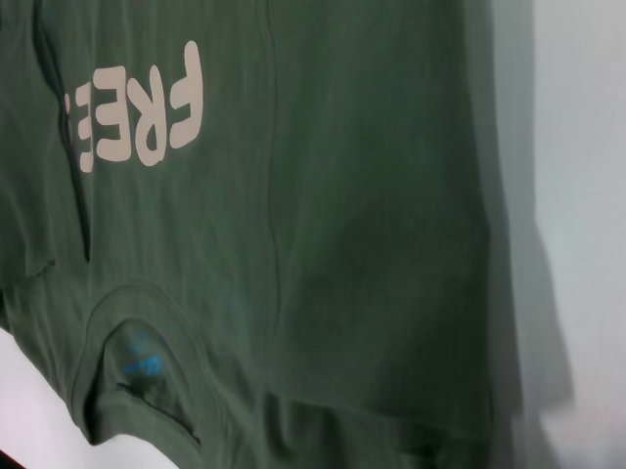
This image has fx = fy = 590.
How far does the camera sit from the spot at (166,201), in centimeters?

~31.4 cm

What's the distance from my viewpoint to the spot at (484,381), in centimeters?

~18.7 cm

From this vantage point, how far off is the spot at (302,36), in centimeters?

~21.9 cm

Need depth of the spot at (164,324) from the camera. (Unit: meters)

~0.335 m

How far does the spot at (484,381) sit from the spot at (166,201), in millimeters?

~194 mm

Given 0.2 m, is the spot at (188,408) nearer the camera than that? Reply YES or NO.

NO

